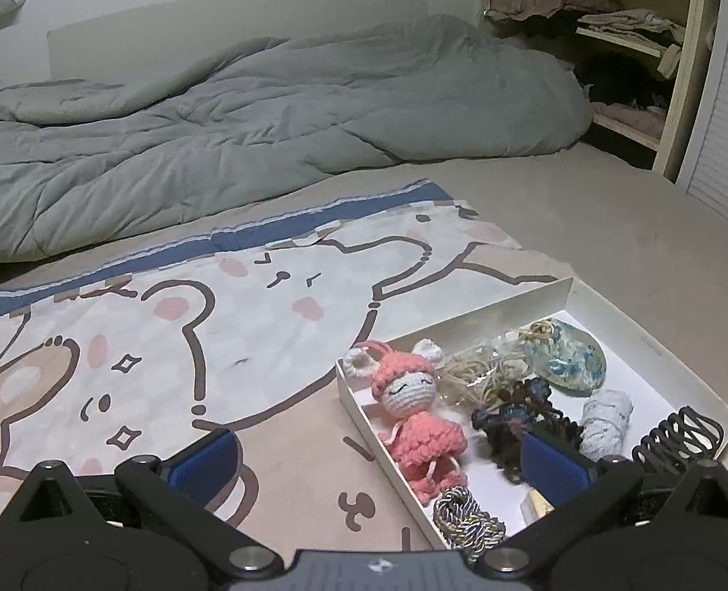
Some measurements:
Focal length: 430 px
<question>Not the pixel distance, the real one: how far is the shallow white box at pixel column 664, row 353 from the cartoon-print blanket at pixel column 161, row 327, in mm? No need to be exact.</question>
<answer>568</answer>
<question>Camera distance of the rumpled grey duvet at pixel column 242, row 125, in mm? No need to be exact.</question>
<answer>795</answer>
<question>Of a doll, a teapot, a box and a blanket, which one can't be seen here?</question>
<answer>Teapot</answer>
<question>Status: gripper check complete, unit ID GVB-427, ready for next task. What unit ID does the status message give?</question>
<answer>The unit ID given is GVB-427.</answer>
<question>Estimate the true distance between the pink crochet doll at pixel column 418, row 419 and the rumpled grey duvet at pixel column 242, row 125. (in mm) No need to be exact.</question>
<answer>701</answer>
<question>Which one is closer to the lens, the cartoon-print blanket at pixel column 161, row 327 or the pink crochet doll at pixel column 418, row 419, in this image?</question>
<answer>pink crochet doll</answer>
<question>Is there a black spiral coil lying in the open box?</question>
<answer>Yes, a black spiral coil is in the box on its right side.</answer>
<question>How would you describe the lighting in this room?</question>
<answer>Dim and muted</answer>
